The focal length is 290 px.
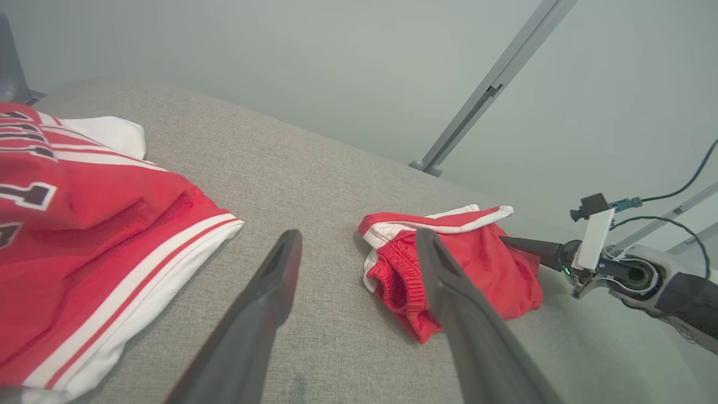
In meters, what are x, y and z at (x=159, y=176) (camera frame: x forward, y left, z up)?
(0.210, 0.145, 0.018)

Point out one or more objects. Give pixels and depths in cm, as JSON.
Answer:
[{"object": "red jersey", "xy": [77, 228], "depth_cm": 14.1}]

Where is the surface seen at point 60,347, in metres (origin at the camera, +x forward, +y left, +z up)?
(0.139, 0.150, -0.073)

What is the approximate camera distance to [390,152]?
0.790m

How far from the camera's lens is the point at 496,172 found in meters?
0.874

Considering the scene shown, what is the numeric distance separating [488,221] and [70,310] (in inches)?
16.45

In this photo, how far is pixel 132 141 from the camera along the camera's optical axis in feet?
0.796

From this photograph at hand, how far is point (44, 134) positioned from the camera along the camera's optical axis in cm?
17.0

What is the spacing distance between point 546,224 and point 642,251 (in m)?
0.315

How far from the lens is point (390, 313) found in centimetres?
26.1

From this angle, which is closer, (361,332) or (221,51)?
(361,332)

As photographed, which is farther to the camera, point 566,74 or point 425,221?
point 566,74

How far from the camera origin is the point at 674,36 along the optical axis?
590 millimetres

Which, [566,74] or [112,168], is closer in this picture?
[112,168]

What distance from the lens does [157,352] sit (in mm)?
174

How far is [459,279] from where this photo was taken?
0.257 feet

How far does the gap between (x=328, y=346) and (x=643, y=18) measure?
884 mm

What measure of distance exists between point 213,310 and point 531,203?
1034 millimetres
